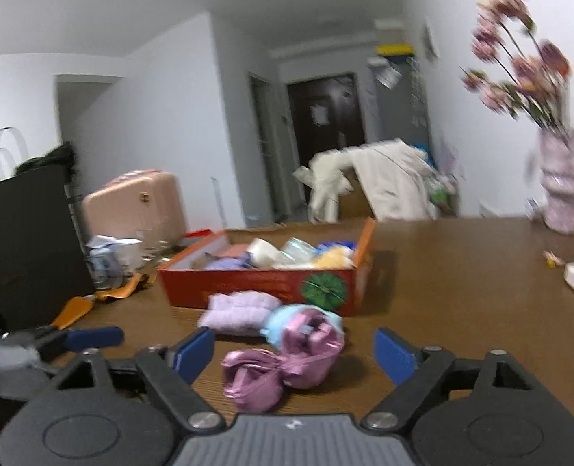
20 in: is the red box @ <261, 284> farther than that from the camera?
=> No
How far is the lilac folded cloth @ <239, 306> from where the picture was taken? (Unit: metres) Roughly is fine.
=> 0.36 m
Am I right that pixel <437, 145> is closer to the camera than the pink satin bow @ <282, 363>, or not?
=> No
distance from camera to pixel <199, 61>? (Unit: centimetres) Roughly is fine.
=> 271 cm
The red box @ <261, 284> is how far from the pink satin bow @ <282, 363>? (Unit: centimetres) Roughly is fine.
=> 14 cm
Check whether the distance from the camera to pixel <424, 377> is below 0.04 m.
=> No
